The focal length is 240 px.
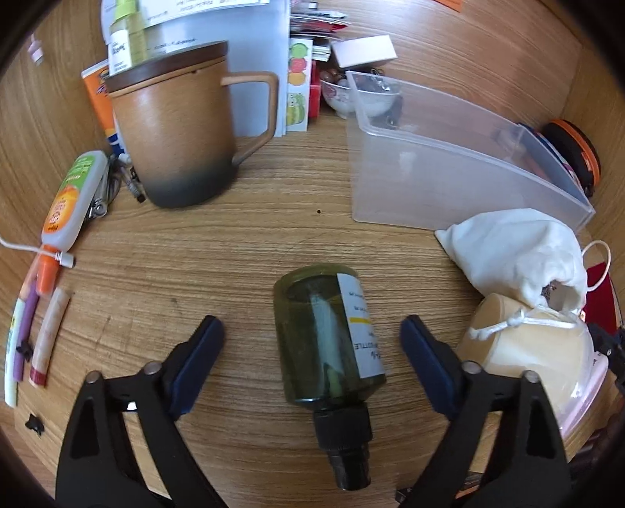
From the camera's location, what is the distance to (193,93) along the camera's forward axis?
0.337ft

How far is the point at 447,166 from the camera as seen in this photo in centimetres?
11.6

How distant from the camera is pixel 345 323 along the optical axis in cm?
8.2

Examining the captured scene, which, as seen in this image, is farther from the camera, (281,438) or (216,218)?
(216,218)

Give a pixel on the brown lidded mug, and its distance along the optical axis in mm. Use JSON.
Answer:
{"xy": [175, 132], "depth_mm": 115}

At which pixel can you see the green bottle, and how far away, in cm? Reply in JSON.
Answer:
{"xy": [328, 340], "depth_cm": 7.8}

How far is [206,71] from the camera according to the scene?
0.099 meters

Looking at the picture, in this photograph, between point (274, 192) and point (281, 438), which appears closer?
point (281, 438)

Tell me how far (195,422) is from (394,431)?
3.86 inches

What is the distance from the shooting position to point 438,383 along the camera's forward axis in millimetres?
67

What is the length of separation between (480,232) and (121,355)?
0.754ft

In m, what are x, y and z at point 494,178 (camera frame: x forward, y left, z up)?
(0.115, -0.116, 0.047)

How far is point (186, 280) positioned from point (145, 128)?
0.099 metres

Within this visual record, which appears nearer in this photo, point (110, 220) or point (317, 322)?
point (317, 322)

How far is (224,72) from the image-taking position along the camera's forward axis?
4.43 inches

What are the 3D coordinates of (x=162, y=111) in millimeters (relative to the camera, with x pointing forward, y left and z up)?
(100, 86, 81)

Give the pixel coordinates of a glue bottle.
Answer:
(70, 199)

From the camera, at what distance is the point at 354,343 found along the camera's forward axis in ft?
0.257

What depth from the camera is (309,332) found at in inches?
3.18

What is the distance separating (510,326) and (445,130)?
0.844ft
